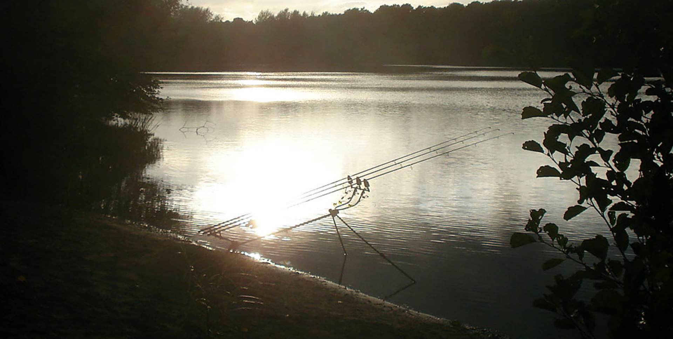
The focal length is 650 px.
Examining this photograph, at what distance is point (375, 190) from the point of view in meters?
13.6

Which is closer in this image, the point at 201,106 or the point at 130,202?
the point at 130,202

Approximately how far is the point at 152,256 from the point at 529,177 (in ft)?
35.4

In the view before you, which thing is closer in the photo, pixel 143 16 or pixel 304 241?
pixel 304 241

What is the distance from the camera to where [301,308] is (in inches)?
235

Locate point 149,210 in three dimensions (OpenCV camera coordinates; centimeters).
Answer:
(-335, 73, 1170)

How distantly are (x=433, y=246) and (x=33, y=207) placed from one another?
5540 mm

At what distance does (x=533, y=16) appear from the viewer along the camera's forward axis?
295 inches

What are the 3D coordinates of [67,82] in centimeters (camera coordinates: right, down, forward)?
(-482, -156, 1170)

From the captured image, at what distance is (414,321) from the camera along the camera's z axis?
6145mm

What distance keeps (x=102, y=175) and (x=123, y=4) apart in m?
4.04

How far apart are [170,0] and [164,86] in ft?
112

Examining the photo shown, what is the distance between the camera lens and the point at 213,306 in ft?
17.5

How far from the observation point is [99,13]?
41.8ft

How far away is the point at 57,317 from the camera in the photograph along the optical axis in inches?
181

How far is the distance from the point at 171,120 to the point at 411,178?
16.6 meters

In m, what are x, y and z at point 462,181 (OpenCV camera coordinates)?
(2.87, 0.27, 14.84)

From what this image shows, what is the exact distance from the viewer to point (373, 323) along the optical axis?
228 inches

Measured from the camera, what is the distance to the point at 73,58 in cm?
1169

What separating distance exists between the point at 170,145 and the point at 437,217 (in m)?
12.4

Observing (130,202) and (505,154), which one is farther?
(505,154)

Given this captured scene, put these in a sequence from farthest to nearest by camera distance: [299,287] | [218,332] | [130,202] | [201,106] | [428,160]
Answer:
[201,106] > [428,160] > [130,202] > [299,287] > [218,332]

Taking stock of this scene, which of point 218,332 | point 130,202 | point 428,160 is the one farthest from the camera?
point 428,160
